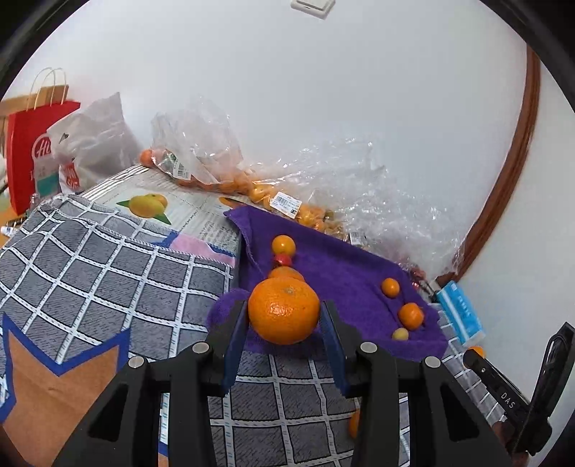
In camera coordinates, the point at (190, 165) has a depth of 29.5 centimeters.
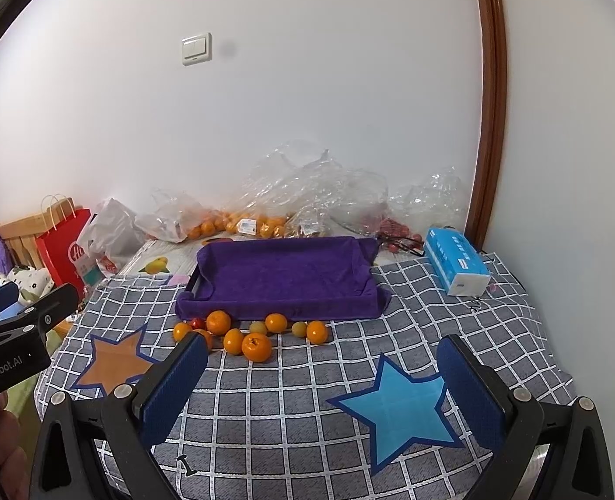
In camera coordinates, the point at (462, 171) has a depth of 66.8 centimeters.
